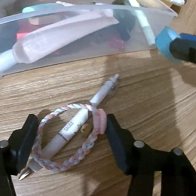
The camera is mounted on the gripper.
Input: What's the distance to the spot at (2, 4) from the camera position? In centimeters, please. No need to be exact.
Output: 16 cm or so.
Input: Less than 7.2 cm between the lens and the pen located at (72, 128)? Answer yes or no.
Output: no
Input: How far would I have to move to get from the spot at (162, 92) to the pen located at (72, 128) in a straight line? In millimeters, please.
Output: Roughly 124 mm.
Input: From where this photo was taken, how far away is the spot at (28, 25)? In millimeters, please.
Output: 94 mm.
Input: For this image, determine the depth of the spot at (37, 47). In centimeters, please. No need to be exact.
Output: About 12 cm.
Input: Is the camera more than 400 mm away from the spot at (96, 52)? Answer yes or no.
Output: no
